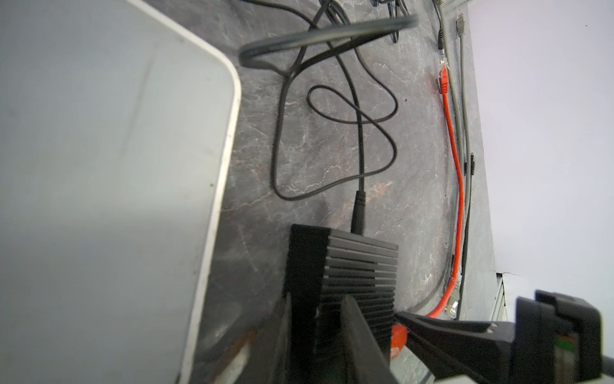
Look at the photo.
<question>i need the depth for the spot at pixel [397, 83]
No need to be exact.</question>
<answer>0.22 meters.</answer>
<question>From the camera's point of view, which is nearer: the switch located at [358, 265] or the plug located at [398, 336]?</question>
<answer>The switch.</answer>
<question>Looking at this photo, is the spot at pixel [317, 362] or the spot at pixel [490, 130] farther from where the picture was taken?</question>
<answer>The spot at pixel [490, 130].</answer>
<question>Which has the larger distance to the camera, the spot at pixel [369, 353] or the spot at pixel [291, 234]?</question>
<answer>The spot at pixel [291, 234].</answer>
<question>Tell me the distance from the viewpoint to the spot at pixel [131, 288]. No need to be exact.</question>
<answer>0.05 meters.</answer>
<question>From where this photo was taken, how far away is the spot at pixel [195, 123]? No need to be exact.</question>
<answer>0.07 meters.</answer>
